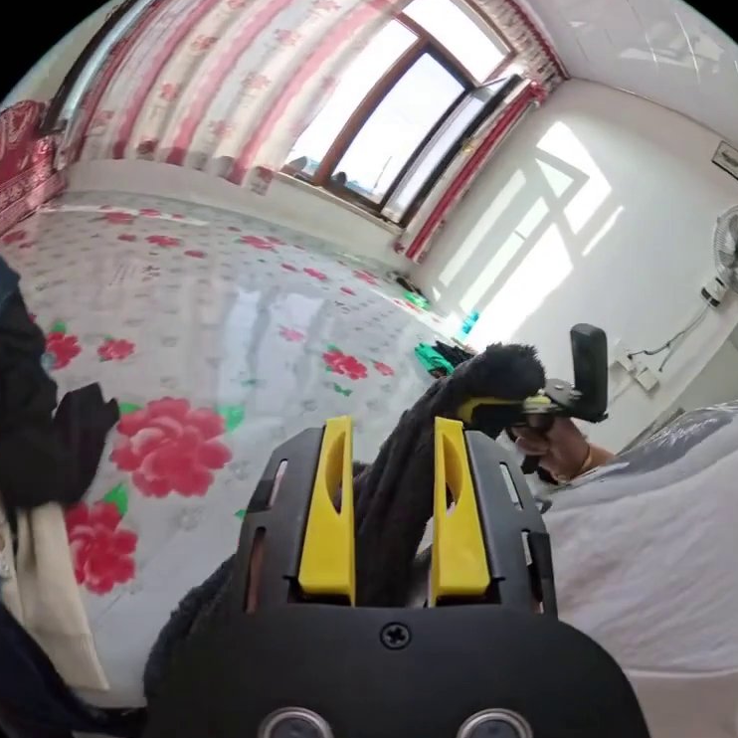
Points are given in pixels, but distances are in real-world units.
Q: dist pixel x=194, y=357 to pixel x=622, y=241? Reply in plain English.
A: Looks like 2.21m.
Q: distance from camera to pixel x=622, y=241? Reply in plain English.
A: Its depth is about 1.23m.
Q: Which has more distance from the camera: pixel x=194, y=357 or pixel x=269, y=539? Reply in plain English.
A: Pixel x=194, y=357 is more distant.
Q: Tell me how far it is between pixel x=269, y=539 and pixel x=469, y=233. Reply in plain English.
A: 2.52m or so.
